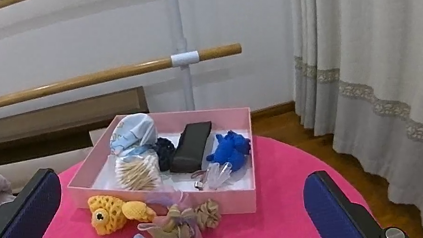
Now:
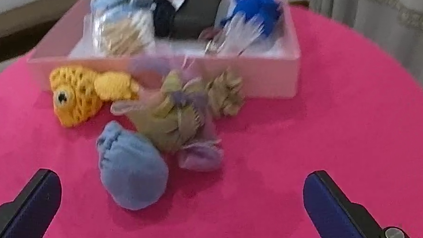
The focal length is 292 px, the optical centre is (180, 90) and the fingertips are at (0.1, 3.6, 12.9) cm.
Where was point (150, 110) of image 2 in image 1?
[161, 227]
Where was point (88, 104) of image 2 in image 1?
[117, 221]
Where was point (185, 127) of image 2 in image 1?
[183, 236]
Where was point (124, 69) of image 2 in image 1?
[141, 200]
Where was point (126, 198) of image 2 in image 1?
out of view
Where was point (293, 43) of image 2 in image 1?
[253, 176]
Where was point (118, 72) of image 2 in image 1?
[137, 201]
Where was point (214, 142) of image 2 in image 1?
out of view
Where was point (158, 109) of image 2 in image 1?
[166, 227]
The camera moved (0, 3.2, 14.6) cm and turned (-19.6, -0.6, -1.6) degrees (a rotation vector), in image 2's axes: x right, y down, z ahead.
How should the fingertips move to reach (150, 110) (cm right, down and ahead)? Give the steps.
Same point in image 1: (161, 227)
Lens distortion: too large to triangulate
Depth by eye ≈ 20.5 cm
Right of the camera = (x - centre x) * depth / focal length = (150 - 180) * 20.5 / 292 = -2.1 cm
Down from the camera = (y - centre y) * depth / focal length = (110 - 90) * 20.5 / 292 = 1.4 cm
From the fingertips = (right, down, depth) - fingertips = (-2.1, 1.4, 20.5) - (0.1, 3.6, 12.9) = (-2.2, -2.2, 7.6) cm
If I closed now, would that point be between the fingertips? no
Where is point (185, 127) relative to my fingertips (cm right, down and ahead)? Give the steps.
Same point in image 1: (183, 236)
Lens distortion: too large to triangulate
Depth by eye ≈ 21.0 cm
Right of the camera = (x - centre x) * depth / focal length = (185 - 180) * 21.0 / 292 = 0.4 cm
Down from the camera = (y - centre y) * depth / focal length = (127 - 90) * 21.0 / 292 = 2.7 cm
From the fingertips = (right, down, depth) - fingertips = (0.4, 2.7, 21.0) - (0.1, 3.6, 12.9) = (0.3, -0.9, 8.1) cm
If I closed now, would that point be between the fingertips? no
